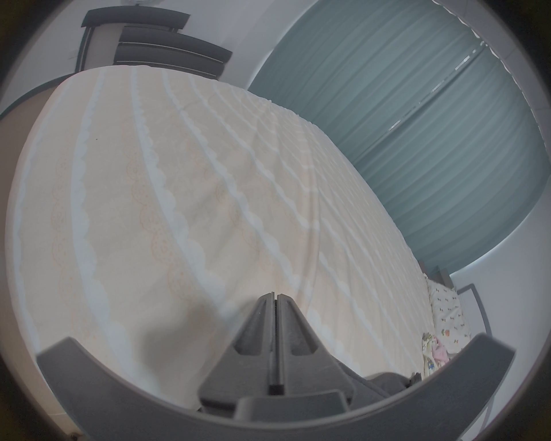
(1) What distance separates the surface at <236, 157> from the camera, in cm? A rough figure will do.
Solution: 21 centimetres
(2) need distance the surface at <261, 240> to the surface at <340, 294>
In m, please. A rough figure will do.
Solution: 0.14 metres
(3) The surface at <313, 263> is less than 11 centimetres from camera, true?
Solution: no
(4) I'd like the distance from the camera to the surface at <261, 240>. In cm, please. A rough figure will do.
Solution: 16 centimetres
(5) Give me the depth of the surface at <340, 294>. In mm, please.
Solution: 184 millimetres
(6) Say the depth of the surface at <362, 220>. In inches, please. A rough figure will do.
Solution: 16 inches
